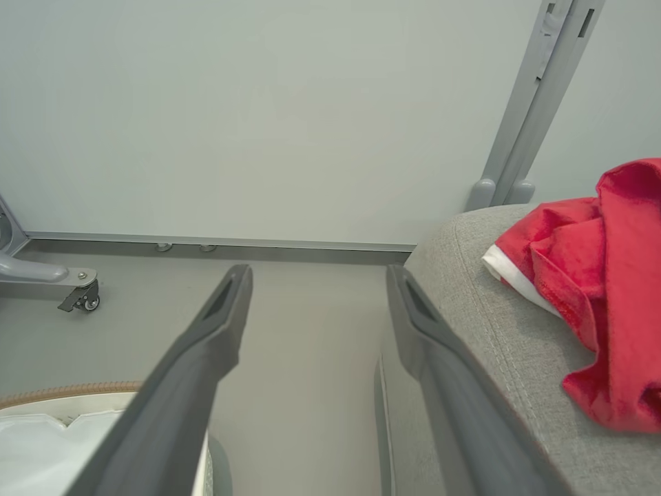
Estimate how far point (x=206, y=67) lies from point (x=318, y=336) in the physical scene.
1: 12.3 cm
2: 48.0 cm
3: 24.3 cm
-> 2
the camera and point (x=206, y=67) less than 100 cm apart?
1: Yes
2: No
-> 1
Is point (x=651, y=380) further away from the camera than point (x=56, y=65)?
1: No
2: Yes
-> 1
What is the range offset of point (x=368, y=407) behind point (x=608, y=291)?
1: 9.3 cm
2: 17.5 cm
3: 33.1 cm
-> 3
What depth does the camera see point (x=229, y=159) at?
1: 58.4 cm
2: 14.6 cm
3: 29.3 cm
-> 1
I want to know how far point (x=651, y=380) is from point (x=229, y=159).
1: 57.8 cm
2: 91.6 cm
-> 1
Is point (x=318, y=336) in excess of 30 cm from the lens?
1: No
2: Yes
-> 2
